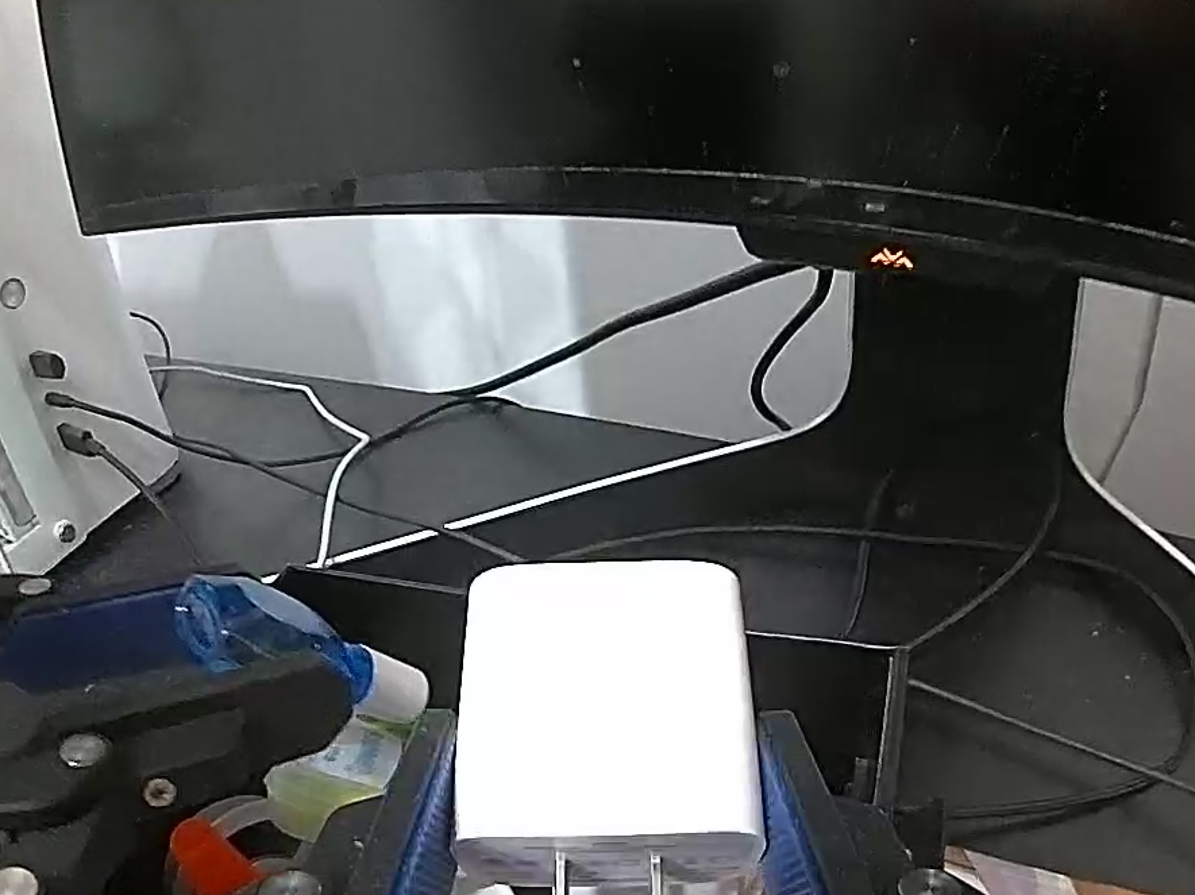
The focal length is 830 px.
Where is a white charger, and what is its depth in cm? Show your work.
Pixel: (608, 708)
Opposite edges: (455, 766), (758, 766)
Span in the image = 758 - 455 = 303 px
Actual span ~ 4.0 cm
Distance from the camera = focal length * actual span / span in the image = 830 * 4.0 / 303 = 11.0 cm
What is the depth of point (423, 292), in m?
0.658
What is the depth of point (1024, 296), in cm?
26.8
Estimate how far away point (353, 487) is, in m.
0.414
